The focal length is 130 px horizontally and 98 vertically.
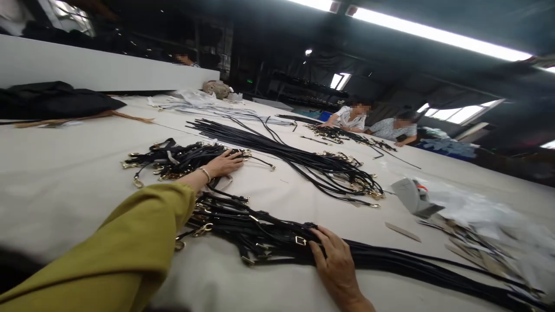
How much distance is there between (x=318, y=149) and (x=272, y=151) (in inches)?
14.15

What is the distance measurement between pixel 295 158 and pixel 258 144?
8.87 inches

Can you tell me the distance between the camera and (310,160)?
0.696 metres

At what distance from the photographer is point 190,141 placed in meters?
0.623

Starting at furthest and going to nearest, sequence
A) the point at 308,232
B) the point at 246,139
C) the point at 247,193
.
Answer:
the point at 246,139 > the point at 247,193 > the point at 308,232

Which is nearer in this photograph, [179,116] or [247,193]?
[247,193]

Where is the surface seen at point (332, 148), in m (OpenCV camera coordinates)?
(0.433, -0.026, 0.982)

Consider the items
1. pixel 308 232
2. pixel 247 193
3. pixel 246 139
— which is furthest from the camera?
pixel 246 139

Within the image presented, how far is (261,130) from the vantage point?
94.5 cm

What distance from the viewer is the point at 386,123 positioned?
178.9cm

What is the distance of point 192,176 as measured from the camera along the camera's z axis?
342 millimetres

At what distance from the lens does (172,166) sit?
45.8cm

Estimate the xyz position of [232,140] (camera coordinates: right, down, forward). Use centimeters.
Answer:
(-22.5, -7.8, 73.1)

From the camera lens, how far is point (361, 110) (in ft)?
4.962

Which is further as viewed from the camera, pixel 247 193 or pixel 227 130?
pixel 227 130

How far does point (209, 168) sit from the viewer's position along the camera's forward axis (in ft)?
1.378

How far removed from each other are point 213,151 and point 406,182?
0.917 meters

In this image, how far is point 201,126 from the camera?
791mm

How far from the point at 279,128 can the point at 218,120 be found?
18.12 inches

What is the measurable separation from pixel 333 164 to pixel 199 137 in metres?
0.722

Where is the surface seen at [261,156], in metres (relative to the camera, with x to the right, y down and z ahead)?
(-0.060, 0.036, 0.646)

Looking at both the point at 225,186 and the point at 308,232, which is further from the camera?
the point at 225,186

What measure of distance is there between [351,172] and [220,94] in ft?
5.276
